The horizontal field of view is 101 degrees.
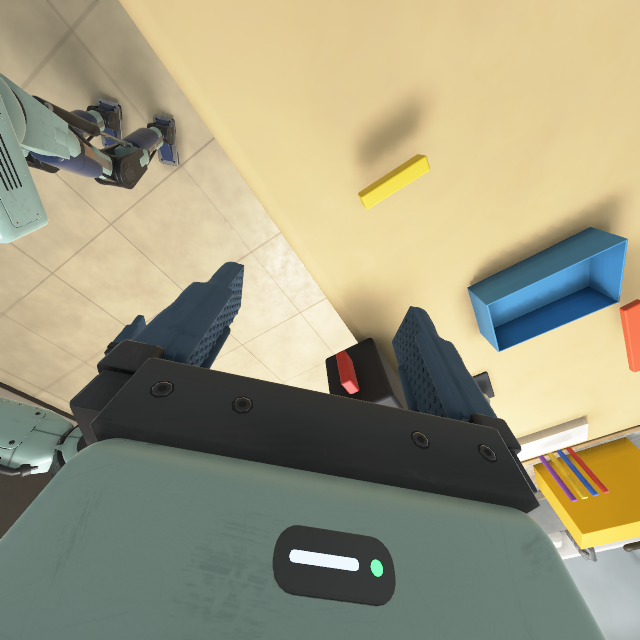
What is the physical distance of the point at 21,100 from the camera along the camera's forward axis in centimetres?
43.9

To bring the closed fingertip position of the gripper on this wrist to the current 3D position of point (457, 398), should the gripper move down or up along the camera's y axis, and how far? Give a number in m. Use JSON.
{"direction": "down", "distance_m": 0.036}

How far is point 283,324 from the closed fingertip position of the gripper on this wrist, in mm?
1484

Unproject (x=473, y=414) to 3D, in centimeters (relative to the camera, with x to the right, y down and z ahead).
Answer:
(5.2, 3.2, 8.8)

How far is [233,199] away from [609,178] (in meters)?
1.20

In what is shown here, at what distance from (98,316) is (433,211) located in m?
1.80

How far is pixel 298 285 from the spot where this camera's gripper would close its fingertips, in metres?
1.33

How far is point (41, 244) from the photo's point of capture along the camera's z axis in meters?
1.23

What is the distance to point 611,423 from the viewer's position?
0.88m

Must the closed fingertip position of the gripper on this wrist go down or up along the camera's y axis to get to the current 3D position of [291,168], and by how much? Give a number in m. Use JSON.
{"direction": "up", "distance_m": 0.208}

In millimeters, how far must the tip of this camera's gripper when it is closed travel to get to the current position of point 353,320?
394

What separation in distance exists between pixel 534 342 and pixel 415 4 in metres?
0.66

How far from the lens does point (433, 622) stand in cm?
3.7

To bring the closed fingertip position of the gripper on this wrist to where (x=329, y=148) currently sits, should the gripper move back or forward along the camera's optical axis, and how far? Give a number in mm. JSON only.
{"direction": "forward", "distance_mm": 209}

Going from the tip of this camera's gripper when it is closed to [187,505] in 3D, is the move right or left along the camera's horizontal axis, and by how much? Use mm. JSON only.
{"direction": "left", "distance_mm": 23}

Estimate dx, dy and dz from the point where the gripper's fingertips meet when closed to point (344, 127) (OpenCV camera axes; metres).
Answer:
(0.031, -0.250, 0.196)

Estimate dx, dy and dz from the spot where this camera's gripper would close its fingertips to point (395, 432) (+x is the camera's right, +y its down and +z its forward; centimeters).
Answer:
(1.6, 3.5, -9.0)

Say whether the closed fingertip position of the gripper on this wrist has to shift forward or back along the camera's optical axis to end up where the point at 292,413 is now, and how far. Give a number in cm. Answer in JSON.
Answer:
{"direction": "back", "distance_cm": 9.3}

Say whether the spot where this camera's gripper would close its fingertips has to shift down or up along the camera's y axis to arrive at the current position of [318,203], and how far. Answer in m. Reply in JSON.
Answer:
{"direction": "up", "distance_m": 0.172}

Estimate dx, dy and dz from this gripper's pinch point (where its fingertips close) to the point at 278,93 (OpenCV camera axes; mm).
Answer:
(-54, -273, 171)
